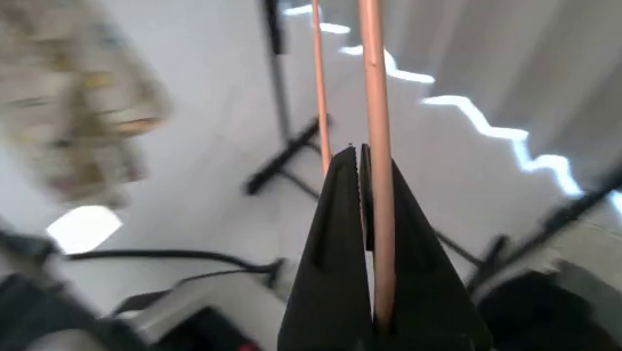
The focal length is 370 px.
Prompt: Is the spot at column 429, row 134 more in the foreground than the spot at column 5, row 300? Return a boolean.
Response: false

Prompt: Is the spot at column 596, row 24 more in the foreground than the spot at column 179, row 168? Return a boolean.
Response: true

Prompt: Is the spot at column 217, row 94 more in the foreground than the spot at column 211, row 10? Return a boolean.
Response: true

Prompt: the depth at the spot at column 253, row 161? Reply in plain English.
Response: Estimated at 131 centimetres.

